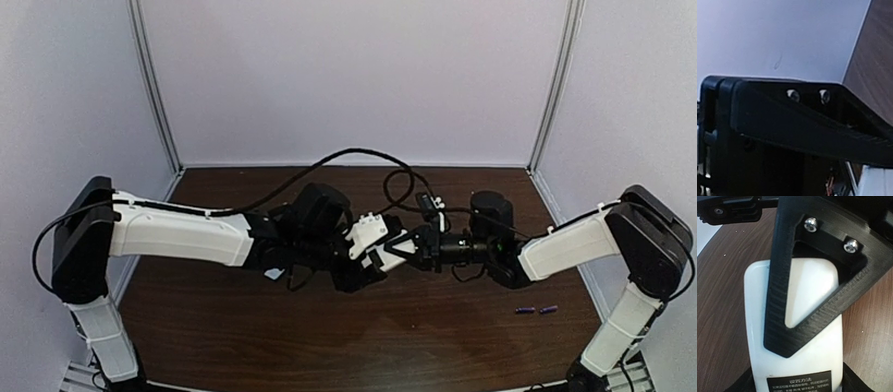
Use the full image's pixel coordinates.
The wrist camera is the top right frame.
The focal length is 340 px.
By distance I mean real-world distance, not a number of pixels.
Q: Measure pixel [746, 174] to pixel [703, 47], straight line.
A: Around 25in.
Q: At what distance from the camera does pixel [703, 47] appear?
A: Around 29in.
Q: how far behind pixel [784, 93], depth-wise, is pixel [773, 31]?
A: Around 23in.
